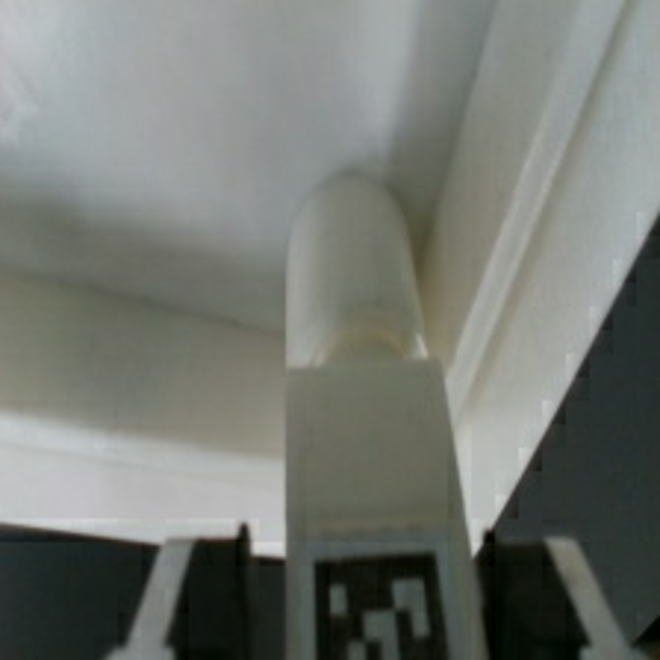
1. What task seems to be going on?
Fitting a leg into a furniture piece
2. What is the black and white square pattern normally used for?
Helping a camera track an object
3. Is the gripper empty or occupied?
Occupied
4. Find the depth of the spot at (587, 45).
About 2.9 inches.
5. Tell me which of the spot at (148, 237) and the spot at (431, 593) sits nearer to the lens.
The spot at (431, 593).
6. How far into the scene is the held leg at (375, 384), counting from the camera?
About 3.1 inches.
